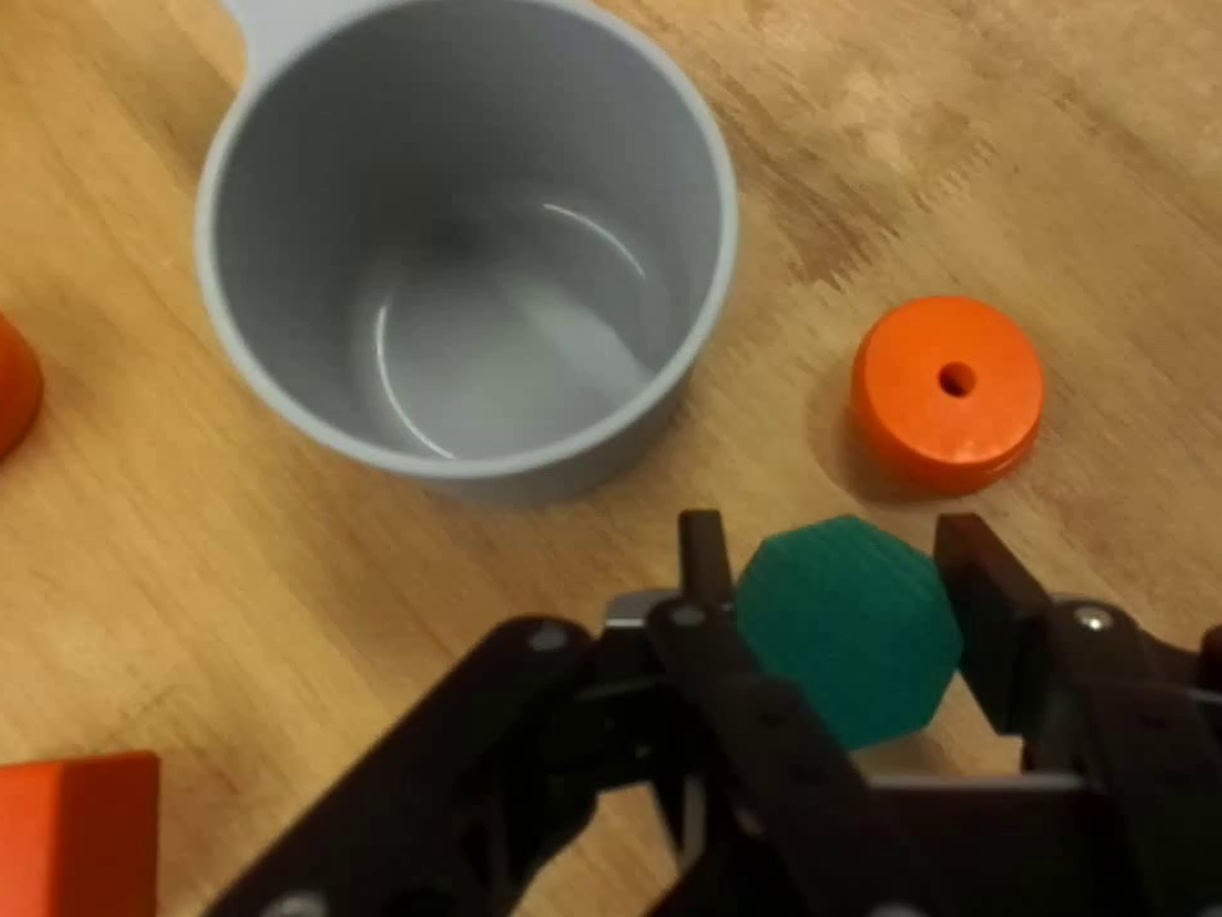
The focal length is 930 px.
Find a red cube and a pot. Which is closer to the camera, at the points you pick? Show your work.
Red cube: pixel (18, 836), depth ≈ 14.9 cm
Pot: pixel (479, 96), depth ≈ 17.3 cm
Compare the depths: 14.9 < 17.3
Answer: red cube
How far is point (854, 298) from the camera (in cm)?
20.9
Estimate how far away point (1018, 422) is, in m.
0.180
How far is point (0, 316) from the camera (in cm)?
19.2
